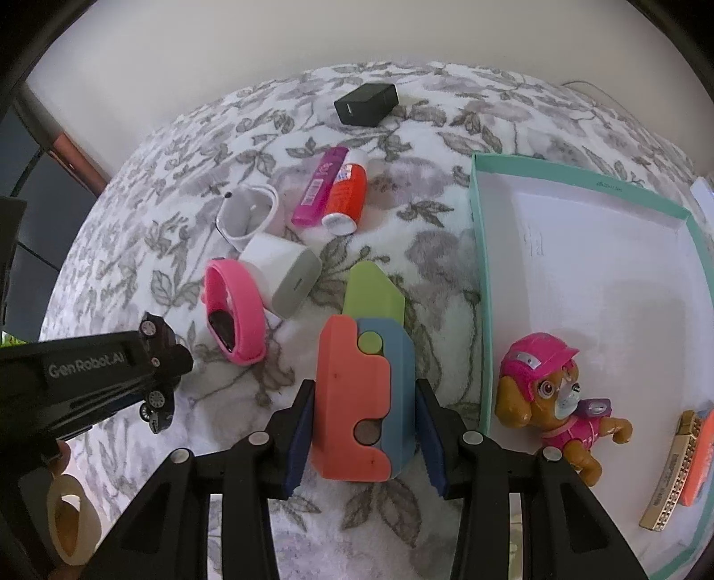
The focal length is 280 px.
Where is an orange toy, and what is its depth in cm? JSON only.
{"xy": [353, 379], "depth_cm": 10.8}
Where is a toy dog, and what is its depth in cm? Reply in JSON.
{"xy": [539, 389], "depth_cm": 9.1}
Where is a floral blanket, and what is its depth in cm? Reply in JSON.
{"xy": [139, 254], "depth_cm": 24.0}
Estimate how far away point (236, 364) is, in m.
0.163
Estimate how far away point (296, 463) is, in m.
0.077
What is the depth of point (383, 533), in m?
0.111
